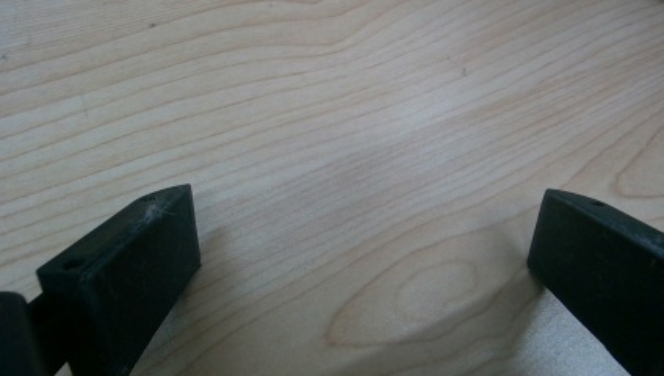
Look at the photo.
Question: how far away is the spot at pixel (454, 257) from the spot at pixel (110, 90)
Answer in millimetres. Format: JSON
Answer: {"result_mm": 130}

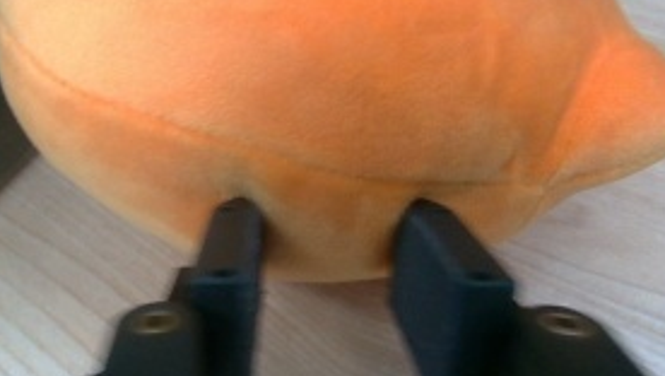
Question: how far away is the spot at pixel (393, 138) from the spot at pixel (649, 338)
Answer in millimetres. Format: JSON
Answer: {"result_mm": 106}

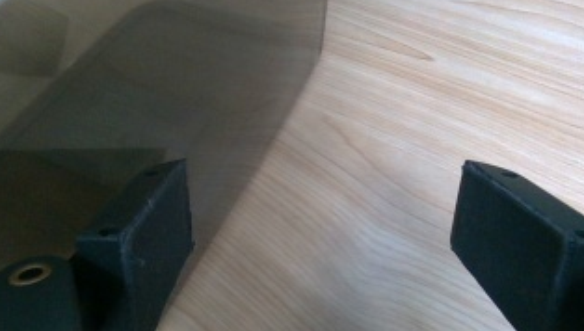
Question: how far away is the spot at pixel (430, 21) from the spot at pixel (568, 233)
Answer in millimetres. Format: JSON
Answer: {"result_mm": 169}

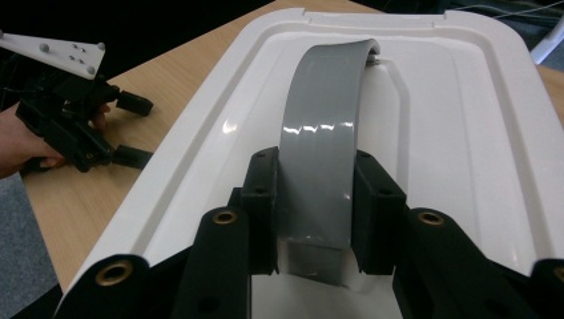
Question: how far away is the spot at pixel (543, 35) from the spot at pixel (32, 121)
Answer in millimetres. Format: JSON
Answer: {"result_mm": 2022}

